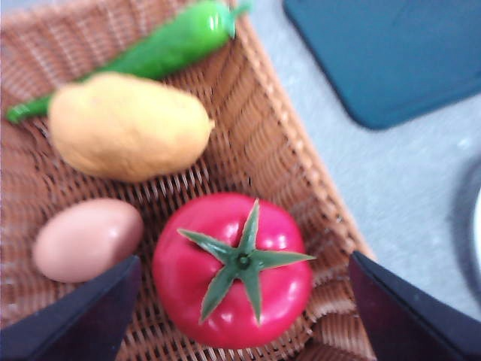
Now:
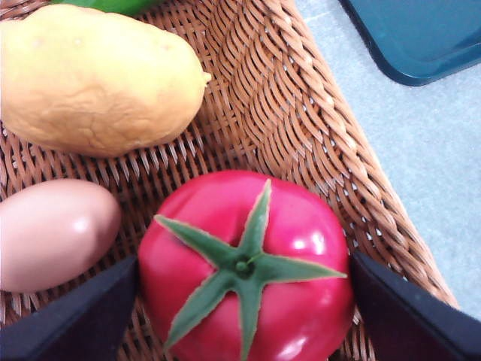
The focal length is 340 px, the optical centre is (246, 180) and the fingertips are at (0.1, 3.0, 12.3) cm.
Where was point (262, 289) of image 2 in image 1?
[258, 274]
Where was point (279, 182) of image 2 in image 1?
[265, 202]
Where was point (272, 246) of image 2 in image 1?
[261, 245]
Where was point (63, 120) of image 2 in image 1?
[109, 155]
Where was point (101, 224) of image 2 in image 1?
[129, 231]
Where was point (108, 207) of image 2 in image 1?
[135, 219]
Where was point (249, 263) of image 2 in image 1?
[248, 258]
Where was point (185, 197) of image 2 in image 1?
[193, 212]
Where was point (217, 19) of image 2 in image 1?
[221, 82]
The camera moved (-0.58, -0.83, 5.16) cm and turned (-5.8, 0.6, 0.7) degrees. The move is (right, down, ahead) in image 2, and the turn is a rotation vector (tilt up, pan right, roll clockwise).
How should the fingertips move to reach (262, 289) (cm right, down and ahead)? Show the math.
Same point in image 1: (258, 274)
Lens distortion: small
Corrected for the turn = (258, 274) rotated by (5.8, -0.6, -0.7) degrees = (255, 238)
Parallax in y = 238 - 289 = -51 px
Pixels from centre = 238 - 180 = 58 px
Depth = (focal length * move down - pixels from centre * move ahead) / parallax = (340 * (-0.83) - 58 * 5.16) / (-51) = (-282.2 - 299.28) / (-51) = -581.48 / (-51) = 11.4 cm
Right of the camera = (x - centre x) * depth / focal length = (262 - 246) * 11.4 / 340 = 0.5 cm
Down from the camera = (y - centre y) * depth / focal length = (289 - 180) * 11.4 / 340 = 3.7 cm
Offset = (right, down, depth) - fingertips = (0.5, 3.7, 11.4) - (0.1, 3.0, 12.3) = (0.4, 0.7, -0.9) cm
Between the fingers? yes
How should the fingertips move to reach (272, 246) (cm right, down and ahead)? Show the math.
Same point in image 1: (261, 245)
Lens distortion: small
Corrected for the turn = (261, 245) rotated by (5.8, -0.6, -0.7) degrees = (258, 210)
Parallax in y = 210 - 246 = -36 px
Pixels from centre = 210 - 180 = 30 px
Depth = (focal length * move down - pixels from centre * move ahead) / parallax = (340 * (-0.83) - 30 * 5.16) / (-36) = (-282.2 - 154.8) / (-36) = -437 / (-36) = 12.1 cm
Right of the camera = (x - centre x) * depth / focal length = (272 - 246) * 12.1 / 340 = 0.9 cm
Down from the camera = (y - centre y) * depth / focal length = (246 - 180) * 12.1 / 340 = 2.3 cm
Offset = (right, down, depth) - fingertips = (0.9, 2.3, 12.1) - (0.1, 3.0, 12.3) = (0.8, -0.7, -0.2) cm
Between the fingers? yes
